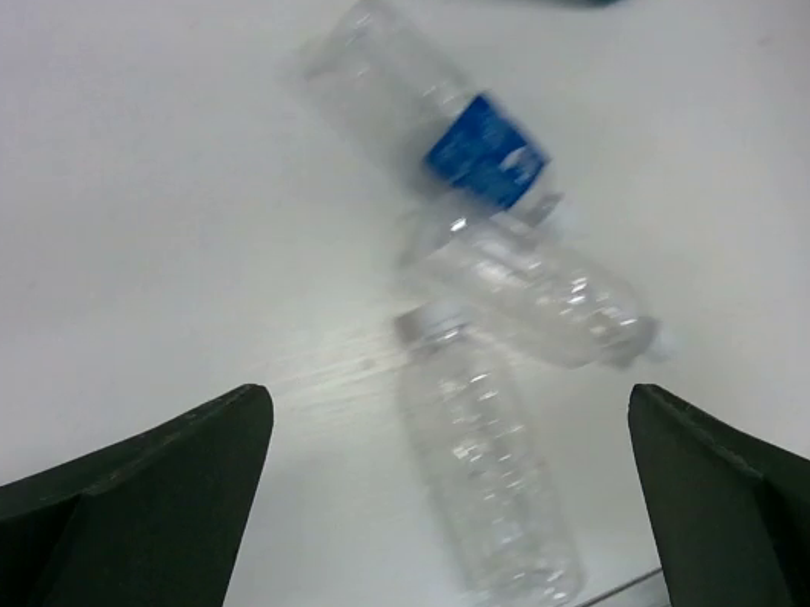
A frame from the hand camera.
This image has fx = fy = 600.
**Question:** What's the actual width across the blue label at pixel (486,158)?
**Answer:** 2.6 inches

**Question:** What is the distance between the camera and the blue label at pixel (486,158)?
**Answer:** 15.8 inches

